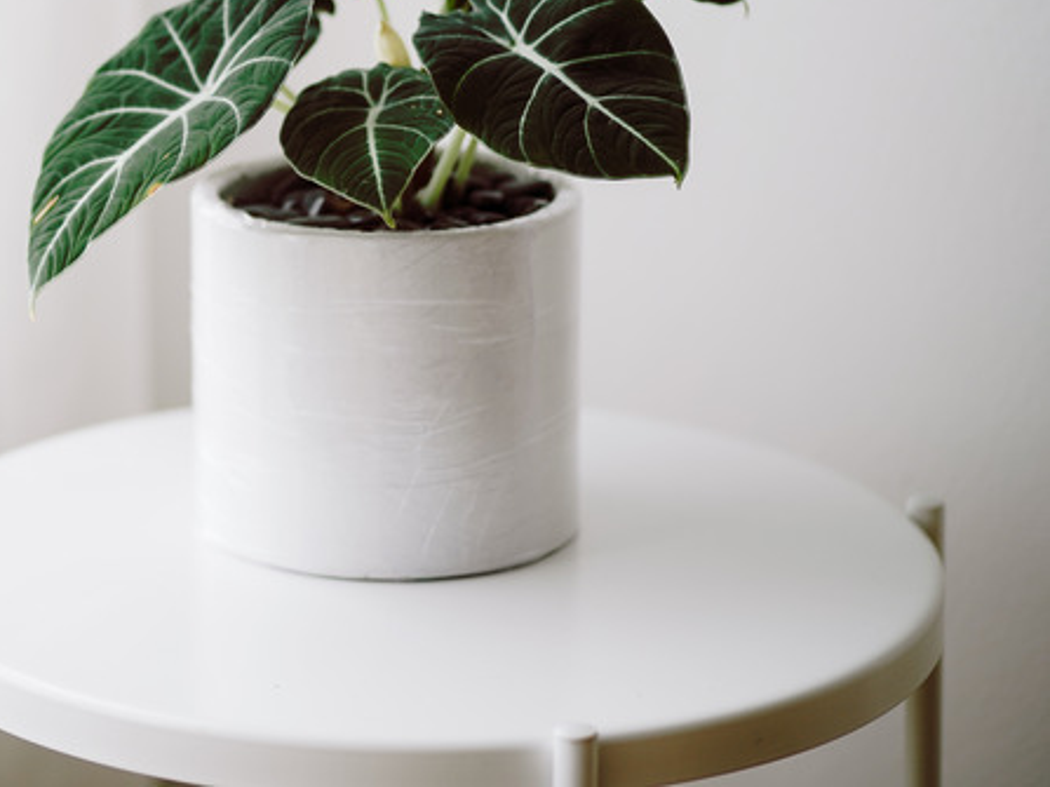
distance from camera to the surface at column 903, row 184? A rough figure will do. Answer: 49 inches
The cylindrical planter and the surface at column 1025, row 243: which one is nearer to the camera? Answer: the cylindrical planter
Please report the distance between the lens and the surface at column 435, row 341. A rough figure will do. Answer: 38 inches
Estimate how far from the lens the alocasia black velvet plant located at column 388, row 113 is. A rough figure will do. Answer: 36 inches
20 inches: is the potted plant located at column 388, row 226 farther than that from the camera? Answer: yes
